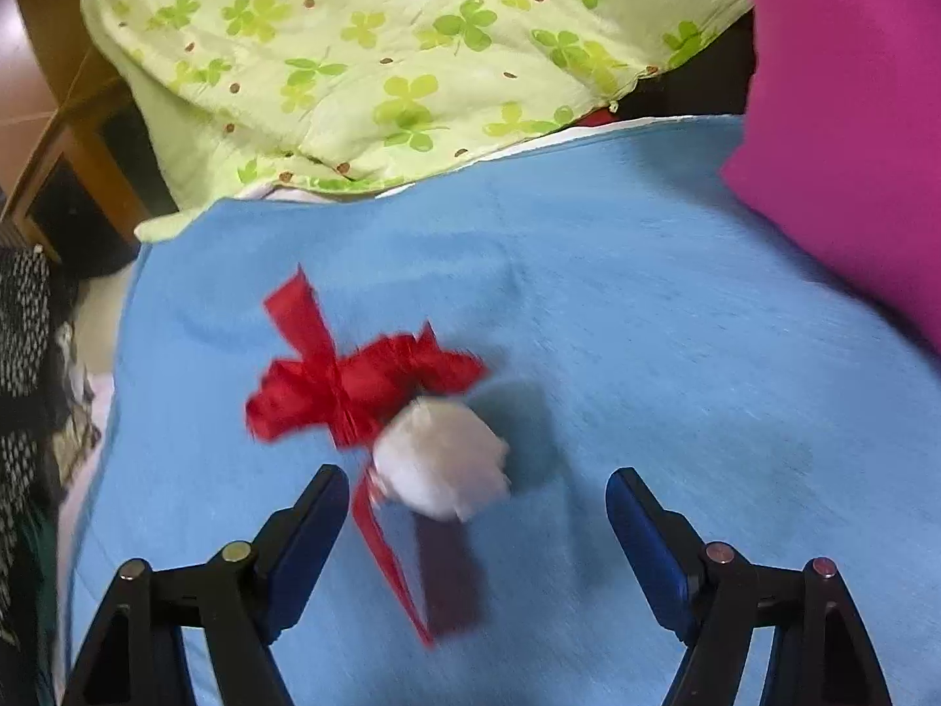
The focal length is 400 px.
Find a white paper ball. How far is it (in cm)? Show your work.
Location: (436, 458)
Edge pixels: (394, 419), (484, 506)
Size in pixels = √((484 − 394)² + (506 − 419)²) = 125 px
Actual size ≈ 5.1 cm
Depth = focal length × actual size / size in pixels = 400 × 5.1 / 125 = 16.3 cm
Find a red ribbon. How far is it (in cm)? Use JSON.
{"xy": [356, 393], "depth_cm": 19.4}
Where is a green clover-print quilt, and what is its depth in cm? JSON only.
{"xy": [334, 46], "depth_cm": 47.2}
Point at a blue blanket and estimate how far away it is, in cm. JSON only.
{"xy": [643, 321], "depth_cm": 20.9}
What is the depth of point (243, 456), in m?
0.246
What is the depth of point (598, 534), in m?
0.150
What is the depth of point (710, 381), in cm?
17.4
